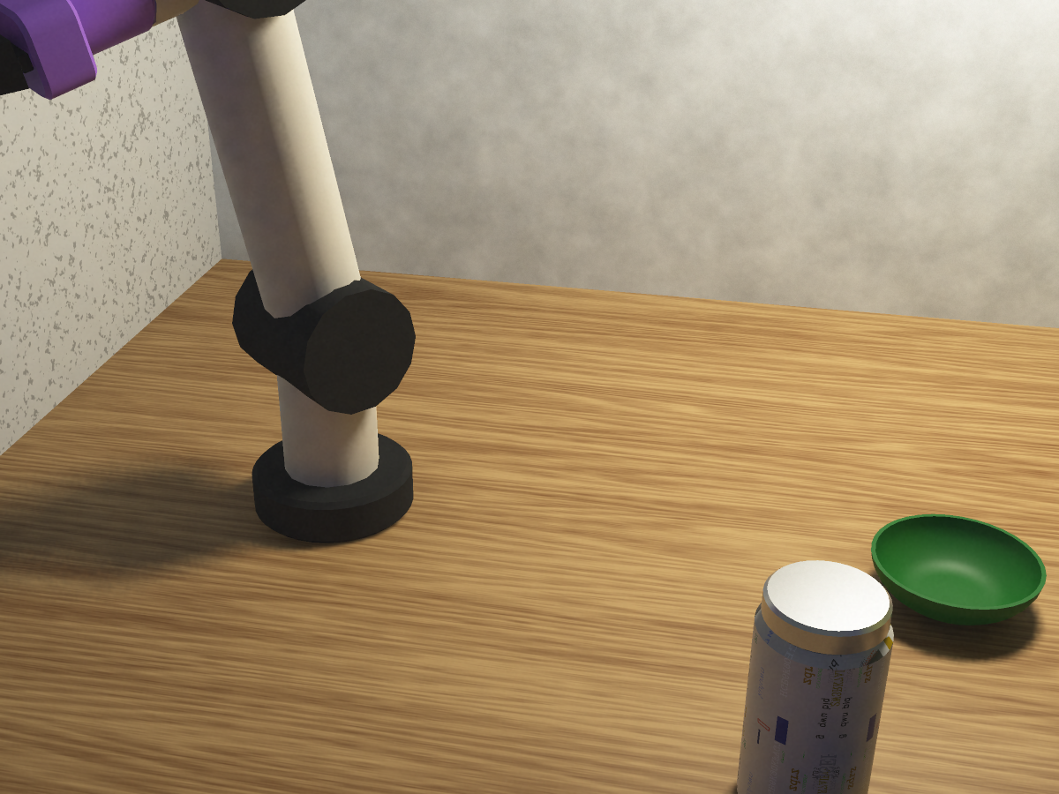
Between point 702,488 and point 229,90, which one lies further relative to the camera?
point 702,488

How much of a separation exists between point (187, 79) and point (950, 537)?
87.7 cm

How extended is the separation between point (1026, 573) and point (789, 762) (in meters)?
0.308

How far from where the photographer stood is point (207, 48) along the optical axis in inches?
31.41

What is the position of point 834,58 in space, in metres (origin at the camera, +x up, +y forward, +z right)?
(0.322, 1.249, 0.290)

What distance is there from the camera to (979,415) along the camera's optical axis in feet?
3.790

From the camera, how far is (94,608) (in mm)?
892

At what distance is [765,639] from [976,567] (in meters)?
0.326

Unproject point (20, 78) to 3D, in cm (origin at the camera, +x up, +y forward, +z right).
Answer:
(16.7, 69.0, -26.7)

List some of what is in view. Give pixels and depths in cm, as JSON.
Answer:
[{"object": "bowl", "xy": [957, 568], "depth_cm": 93.5}]

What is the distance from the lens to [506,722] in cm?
79.4

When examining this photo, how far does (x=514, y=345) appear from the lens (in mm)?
1276

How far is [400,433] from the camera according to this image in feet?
3.660

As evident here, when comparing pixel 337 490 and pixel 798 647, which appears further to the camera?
pixel 337 490

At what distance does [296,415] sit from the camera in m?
0.948

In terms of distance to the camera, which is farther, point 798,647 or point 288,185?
point 288,185

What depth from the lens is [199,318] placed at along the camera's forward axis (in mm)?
1325

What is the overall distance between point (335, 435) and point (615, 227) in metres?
0.518
